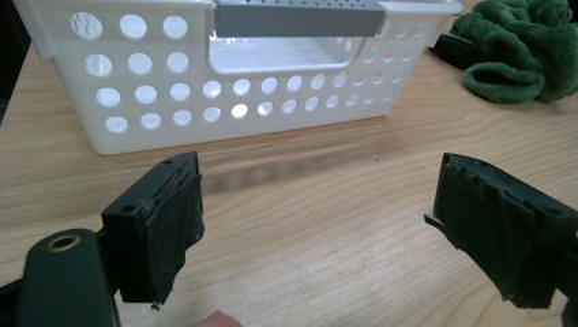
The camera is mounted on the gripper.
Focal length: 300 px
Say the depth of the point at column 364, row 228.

14.8 cm or so.

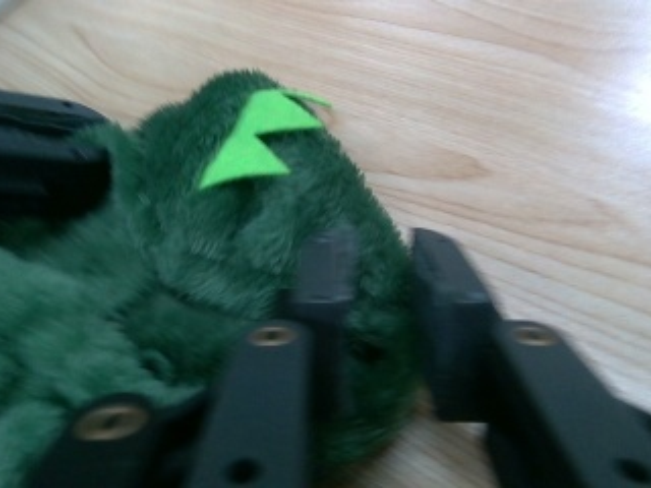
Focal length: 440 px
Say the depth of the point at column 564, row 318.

10.2 cm or so.

